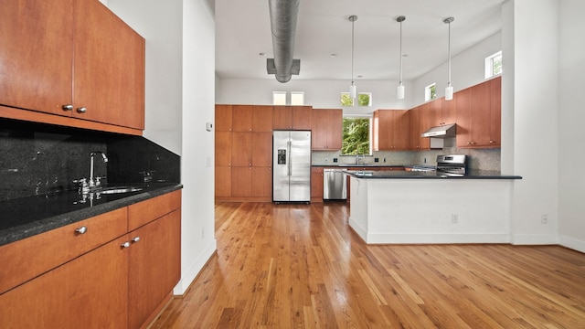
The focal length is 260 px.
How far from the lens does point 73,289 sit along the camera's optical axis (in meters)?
1.08

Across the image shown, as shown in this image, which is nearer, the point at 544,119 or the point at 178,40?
the point at 178,40

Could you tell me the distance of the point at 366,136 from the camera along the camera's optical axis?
7.60 meters

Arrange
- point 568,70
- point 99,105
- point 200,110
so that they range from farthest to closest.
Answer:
point 568,70
point 200,110
point 99,105

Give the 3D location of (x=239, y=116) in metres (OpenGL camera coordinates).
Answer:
(-1.34, 1.21, -6.66)

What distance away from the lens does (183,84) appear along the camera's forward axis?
2244 mm

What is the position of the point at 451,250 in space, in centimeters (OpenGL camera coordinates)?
(198, -108, -330)

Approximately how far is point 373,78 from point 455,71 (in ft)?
6.64

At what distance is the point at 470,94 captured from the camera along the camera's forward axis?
4.42 meters

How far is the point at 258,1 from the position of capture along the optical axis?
3.64 metres

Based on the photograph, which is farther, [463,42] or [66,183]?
[463,42]

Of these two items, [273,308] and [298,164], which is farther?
[298,164]

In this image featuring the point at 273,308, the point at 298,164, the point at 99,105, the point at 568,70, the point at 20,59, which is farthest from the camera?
the point at 298,164

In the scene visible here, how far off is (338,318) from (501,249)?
278 centimetres

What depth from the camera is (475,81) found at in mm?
5047

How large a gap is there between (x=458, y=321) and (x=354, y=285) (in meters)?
0.80

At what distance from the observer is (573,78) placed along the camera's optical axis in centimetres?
338

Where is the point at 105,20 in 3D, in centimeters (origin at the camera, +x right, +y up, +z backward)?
(-121, 93, -171)

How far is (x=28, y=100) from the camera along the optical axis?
119cm

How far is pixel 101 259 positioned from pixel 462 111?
17.5ft

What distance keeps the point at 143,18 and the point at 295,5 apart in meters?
1.51

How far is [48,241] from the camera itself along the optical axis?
97 cm

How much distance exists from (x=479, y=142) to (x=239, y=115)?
5.02 meters
